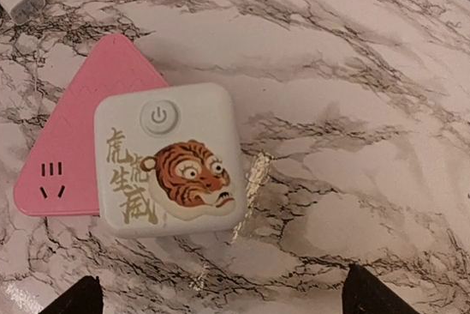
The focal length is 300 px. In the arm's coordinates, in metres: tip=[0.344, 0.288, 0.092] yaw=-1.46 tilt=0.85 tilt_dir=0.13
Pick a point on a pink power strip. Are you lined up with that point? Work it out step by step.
Pink power strip: pixel (56, 184)
Spot straight below the gripper: (221, 280)
Error right in the image ≈ -0.099 m
Error up in the image ≈ 0.052 m
Image right, in the arm's axes = (cos(yaw), sin(yaw)) = (cos(-1.46), sin(-1.46)) = (0.111, -0.994)
Image up, in the arm's axes = (-sin(yaw), cos(yaw)) = (0.994, 0.111)
Move = error right * image right + error up * image up = -0.099 * (0.111, -0.994) + 0.052 * (0.994, 0.111) = (0.041, 0.104) m
Goal = tip + move = (0.344, 0.288) + (0.041, 0.104) = (0.385, 0.392) m
Length of the move = sqrt(0.041^2 + 0.104^2) = 0.112 m
Lined up (within 0.02 m)? 0.112 >= 0.02, so no
